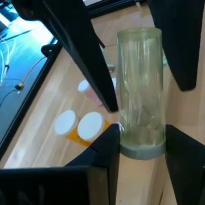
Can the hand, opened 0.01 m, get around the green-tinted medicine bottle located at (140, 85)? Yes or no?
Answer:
No.
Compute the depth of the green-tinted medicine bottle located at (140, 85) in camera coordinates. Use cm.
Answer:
It's about 9.3 cm away.
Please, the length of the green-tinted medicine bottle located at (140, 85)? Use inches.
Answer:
It's about 2.6 in long.
